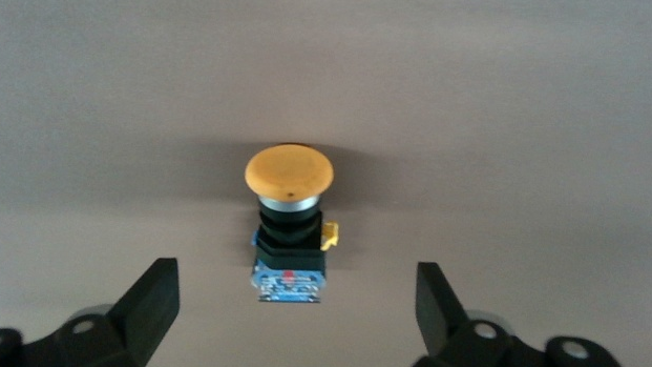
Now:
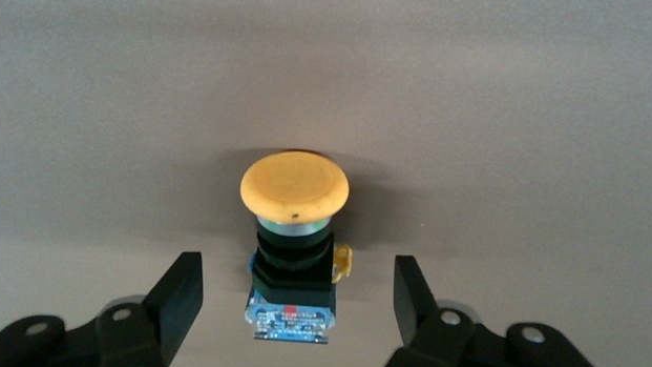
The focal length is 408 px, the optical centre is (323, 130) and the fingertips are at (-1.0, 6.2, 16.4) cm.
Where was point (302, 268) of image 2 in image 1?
[297, 239]
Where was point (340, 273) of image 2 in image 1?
[328, 242]
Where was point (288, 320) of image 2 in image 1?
[286, 283]
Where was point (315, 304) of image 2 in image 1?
[309, 268]
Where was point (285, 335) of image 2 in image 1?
[284, 297]
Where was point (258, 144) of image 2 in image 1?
[252, 126]
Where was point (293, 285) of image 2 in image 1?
[290, 253]
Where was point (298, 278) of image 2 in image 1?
[294, 247]
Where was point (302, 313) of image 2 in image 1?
[298, 277]
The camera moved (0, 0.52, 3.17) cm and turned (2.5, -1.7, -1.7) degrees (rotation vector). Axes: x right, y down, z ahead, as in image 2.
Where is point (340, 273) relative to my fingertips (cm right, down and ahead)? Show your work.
In image 1: (328, 242)
Lens distortion: small, but there's too little parallax to triangulate reliably
Depth ≈ 16.3 cm
Right of the camera = (x - centre x) * depth / focal length = (340 - 323) * 16.3 / 408 = 0.7 cm
Down from the camera = (y - centre y) * depth / focal length = (273 - 130) * 16.3 / 408 = 5.7 cm
From the fingertips = (right, down, depth) - fingertips = (0.7, 5.7, 16.3) - (-1.0, 6.2, 16.4) = (1.7, -0.5, -0.1) cm
Between the fingers? yes
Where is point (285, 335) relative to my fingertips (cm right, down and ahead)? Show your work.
In image 1: (284, 297)
Lens distortion: small, but there's too little parallax to triangulate reliably
Depth ≈ 17.0 cm
Right of the camera = (x - centre x) * depth / focal length = (285 - 323) * 17.0 / 408 = -1.6 cm
Down from the camera = (y - centre y) * depth / focal length = (335 - 130) * 17.0 / 408 = 8.5 cm
From the fingertips = (right, down, depth) - fingertips = (-1.6, 8.5, 17.0) - (-1.0, 6.2, 16.4) = (-0.6, 2.3, 0.6) cm
Between the fingers? no
